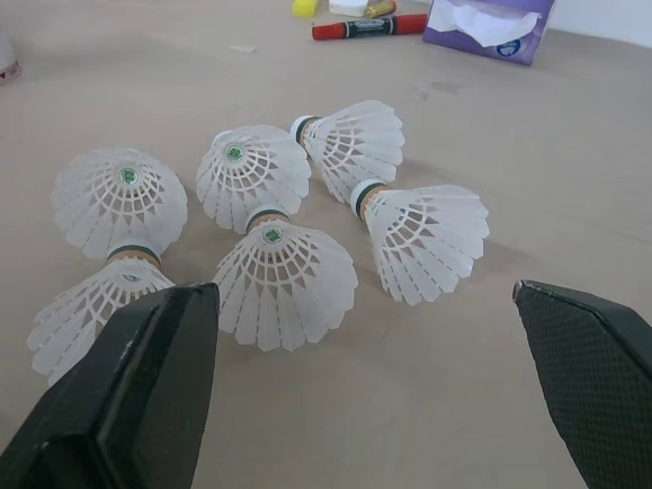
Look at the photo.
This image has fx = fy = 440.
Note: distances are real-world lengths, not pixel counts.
Distance (the spot at [319, 216], the spot at [175, 220]): 8 centimeters
Distance (the spot at [113, 204], the spot at [53, 317]): 7 centimeters
Distance (the spot at [465, 175], the spot at [283, 177]): 13 centimeters
the spot at [319, 216] camera depth: 26 centimeters
distant one of the spot at [465, 175], the spot at [175, 220]: the spot at [465, 175]
